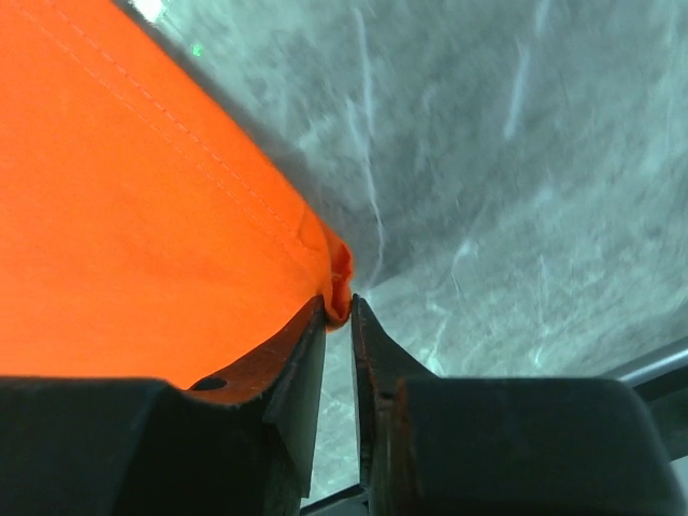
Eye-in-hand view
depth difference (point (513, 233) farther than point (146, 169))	2.5 cm
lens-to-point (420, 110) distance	12.2 cm
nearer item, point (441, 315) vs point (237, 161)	point (237, 161)
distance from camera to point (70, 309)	15.5 cm
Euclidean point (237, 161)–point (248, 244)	3.0 cm
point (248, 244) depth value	14.3 cm
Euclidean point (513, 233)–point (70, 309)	16.4 cm
